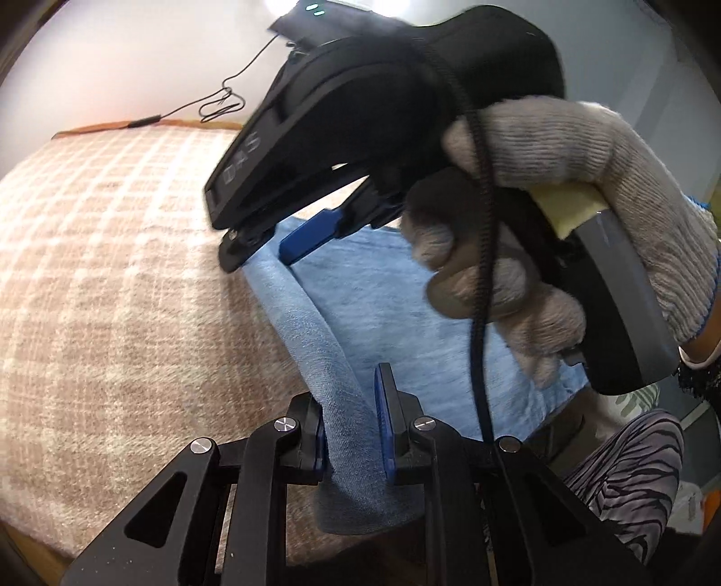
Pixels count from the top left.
- What is the depth value of the spot at (146, 317)?
- 5.3 in
- Next, the distance between the spot at (178, 356) and the spot at (146, 317).
- 1.5 in
- Tell me if the spot at (308, 423) is beyond 1.6 in from the camera.
- yes
- Judging by depth only, is the spot at (259, 439) nearer to the viewer than the spot at (152, 238)?
- yes
- Determine whether the spot at (282, 452) or the spot at (278, 403) is closer to the camera.
- the spot at (282, 452)
